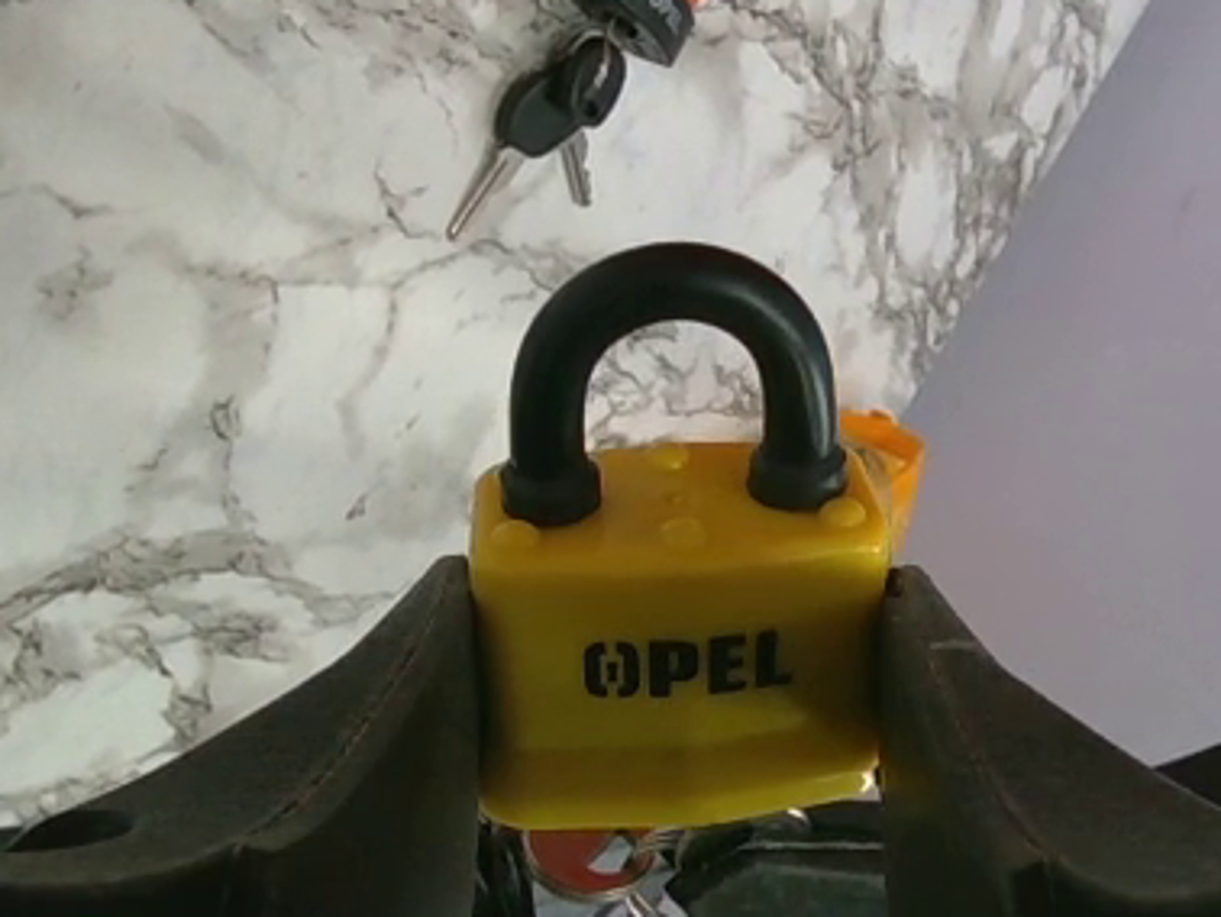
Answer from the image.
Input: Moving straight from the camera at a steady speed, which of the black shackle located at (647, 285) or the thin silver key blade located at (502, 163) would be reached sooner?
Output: The black shackle
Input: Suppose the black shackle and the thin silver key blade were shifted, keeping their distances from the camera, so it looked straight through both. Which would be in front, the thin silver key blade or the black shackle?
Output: The black shackle
